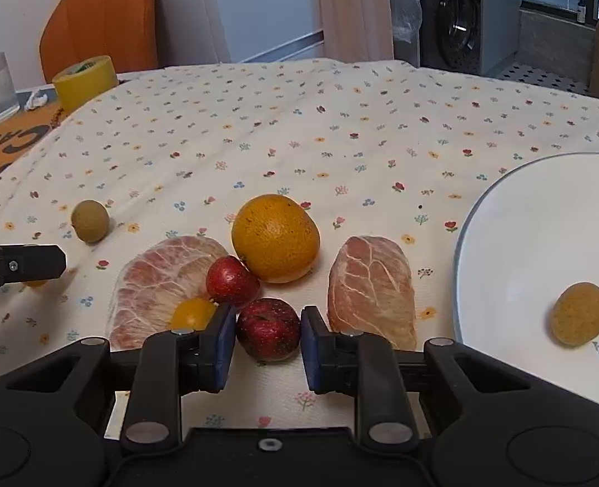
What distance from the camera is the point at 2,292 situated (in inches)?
8.48

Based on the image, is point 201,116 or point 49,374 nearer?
point 49,374

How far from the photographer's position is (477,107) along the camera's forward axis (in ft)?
1.047

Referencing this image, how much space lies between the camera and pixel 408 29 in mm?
1269

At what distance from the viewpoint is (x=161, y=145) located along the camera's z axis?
329mm

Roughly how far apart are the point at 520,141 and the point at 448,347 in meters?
0.247

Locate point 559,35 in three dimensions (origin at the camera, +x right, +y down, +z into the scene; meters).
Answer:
(1.598, -1.202, 1.902)

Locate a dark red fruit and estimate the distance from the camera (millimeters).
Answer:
(268, 327), 140 millimeters

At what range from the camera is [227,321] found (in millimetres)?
124

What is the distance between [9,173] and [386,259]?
352 millimetres

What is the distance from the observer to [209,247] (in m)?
0.210

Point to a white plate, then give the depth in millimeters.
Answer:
[564,209], 182 millimeters

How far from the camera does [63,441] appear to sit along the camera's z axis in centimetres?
4.9

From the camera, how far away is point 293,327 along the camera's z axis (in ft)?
0.469

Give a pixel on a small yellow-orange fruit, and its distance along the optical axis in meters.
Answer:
(192, 313), 0.160 meters

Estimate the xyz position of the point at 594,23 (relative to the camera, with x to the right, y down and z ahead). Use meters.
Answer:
(1.760, -1.225, 1.702)

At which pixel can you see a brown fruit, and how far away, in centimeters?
(579, 313), 13.8 centimeters

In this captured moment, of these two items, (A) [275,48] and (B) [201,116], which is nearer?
(B) [201,116]

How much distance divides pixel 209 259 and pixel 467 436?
167mm

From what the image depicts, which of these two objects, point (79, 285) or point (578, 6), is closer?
point (79, 285)

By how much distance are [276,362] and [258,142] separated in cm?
17.7
